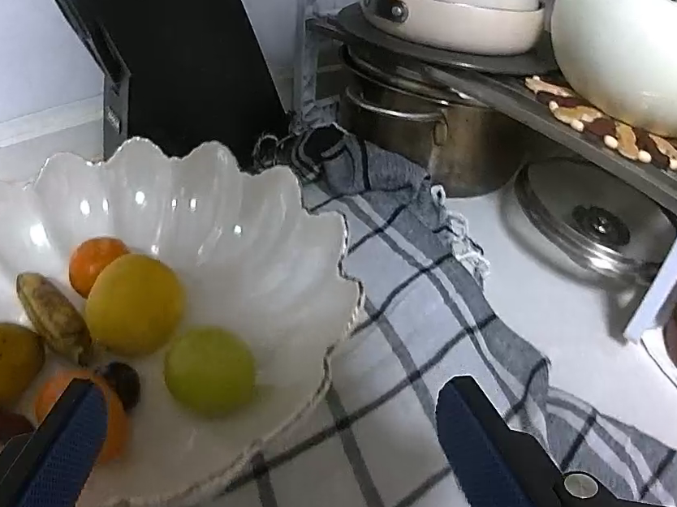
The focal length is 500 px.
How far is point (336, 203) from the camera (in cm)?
42.3
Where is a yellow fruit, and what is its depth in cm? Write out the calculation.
Pixel: (135, 302)
Edges: (109, 348), (161, 262)
Size in the image = √((161 - 109)² + (348 - 262)²) = 100 px
Physical size ≈ 5.8 cm
Depth = focal length × physical size / size in the image = 500 × 5.8 / 100 = 29.0 cm
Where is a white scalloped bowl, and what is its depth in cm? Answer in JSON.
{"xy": [256, 264], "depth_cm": 33.5}
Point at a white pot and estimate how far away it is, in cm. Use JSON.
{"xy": [644, 38], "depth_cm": 24.1}
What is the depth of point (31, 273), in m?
0.32
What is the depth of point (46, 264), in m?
0.34
